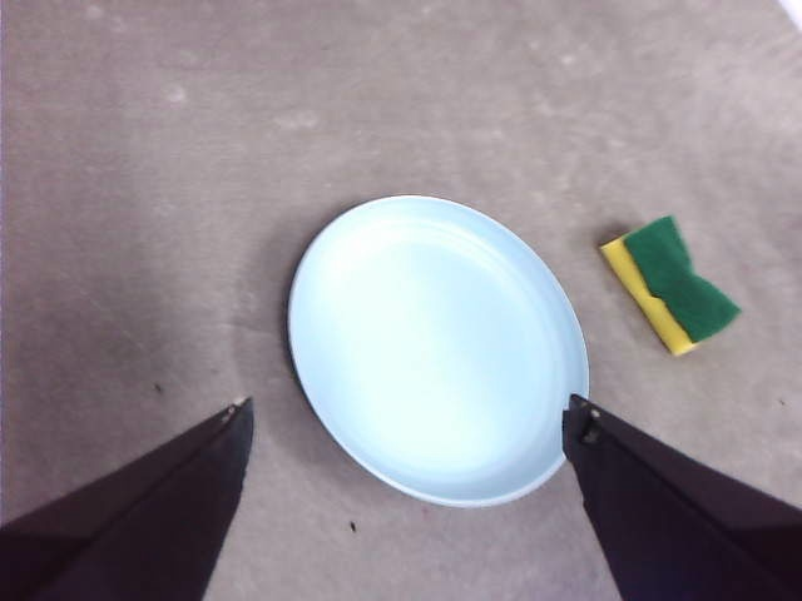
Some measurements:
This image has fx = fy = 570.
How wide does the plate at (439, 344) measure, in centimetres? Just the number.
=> 19.7
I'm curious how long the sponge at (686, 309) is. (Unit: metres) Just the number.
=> 0.096
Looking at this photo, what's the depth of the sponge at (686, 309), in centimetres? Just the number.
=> 43.5
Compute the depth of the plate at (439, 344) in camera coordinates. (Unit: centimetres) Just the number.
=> 36.7
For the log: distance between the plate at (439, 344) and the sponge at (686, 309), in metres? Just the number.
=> 0.204
